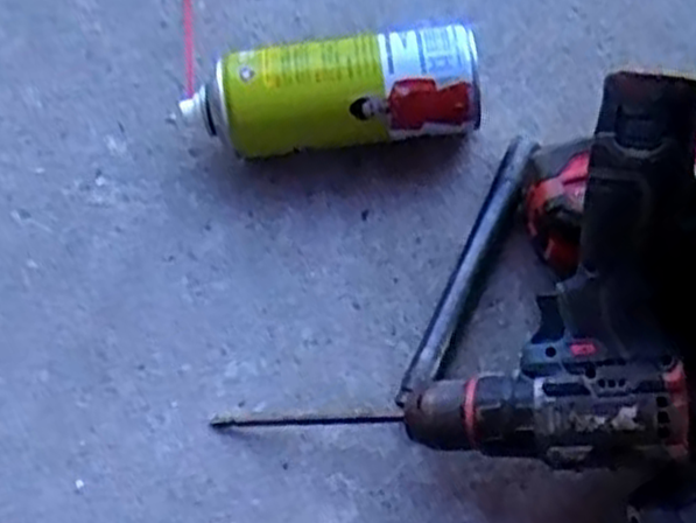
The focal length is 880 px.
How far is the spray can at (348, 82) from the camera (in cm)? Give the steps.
Edges: (178, 113), (478, 76)
Actual size ≈ 18.2 cm
Size in the image = √((478 − 178)² + (113 − 76)²) = 302 px
Depth = focal length × actual size ÷ size in the image = 880 × 18.2 ÷ 302 = 53.0 cm
